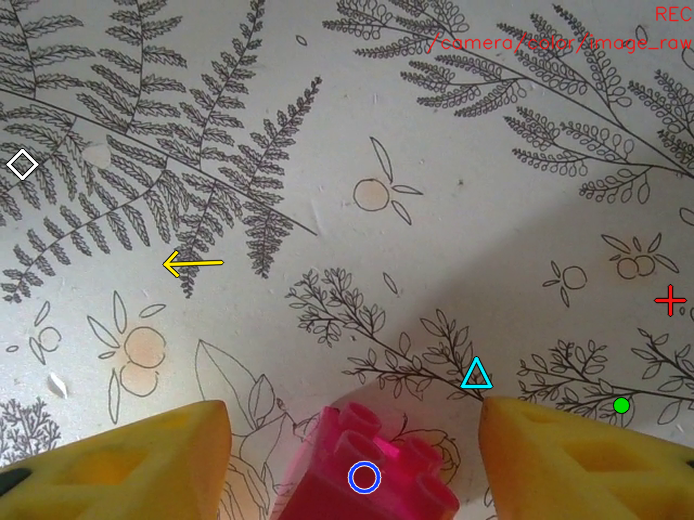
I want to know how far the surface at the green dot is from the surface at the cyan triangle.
3.6 cm.

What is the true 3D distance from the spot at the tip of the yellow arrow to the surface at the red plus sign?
12.2 cm.

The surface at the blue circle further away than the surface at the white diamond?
Nope.

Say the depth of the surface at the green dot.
10.0 cm.

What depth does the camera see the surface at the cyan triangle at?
10.1 cm.

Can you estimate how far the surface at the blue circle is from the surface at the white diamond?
10.9 cm.

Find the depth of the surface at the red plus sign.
10.0 cm.

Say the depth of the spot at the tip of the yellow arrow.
10.3 cm.

